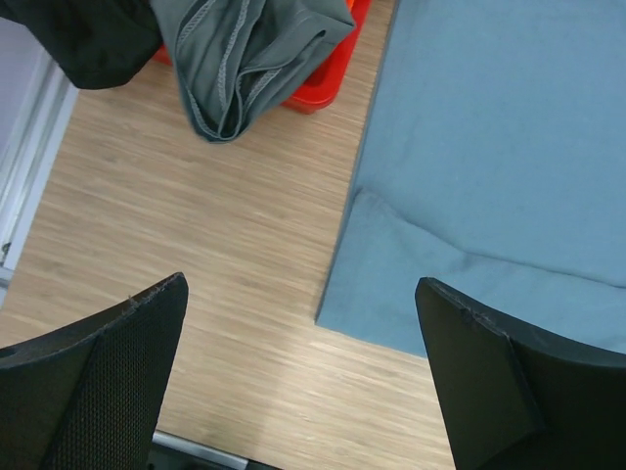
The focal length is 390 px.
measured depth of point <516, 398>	80 millimetres.
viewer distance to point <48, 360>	70 millimetres.
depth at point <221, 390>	351 millimetres.
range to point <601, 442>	61 millimetres.
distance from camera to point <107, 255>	351 millimetres.
